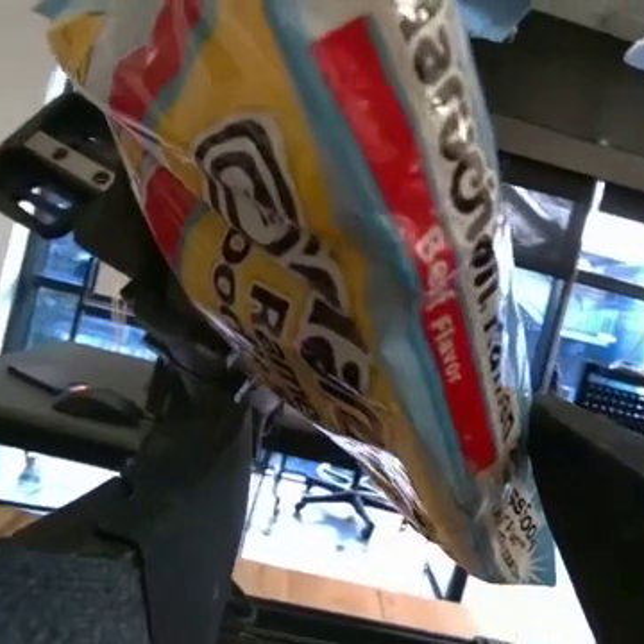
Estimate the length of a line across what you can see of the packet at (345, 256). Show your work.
Physical span ≈ 4.7 cm
Opposite edges: (215, 327), (498, 173)
Span in pixels = √((498 - 215)² + (327 - 173)²) = 322 px
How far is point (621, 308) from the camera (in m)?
3.644
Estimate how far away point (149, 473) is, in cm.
7.3
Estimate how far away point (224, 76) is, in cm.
6.4
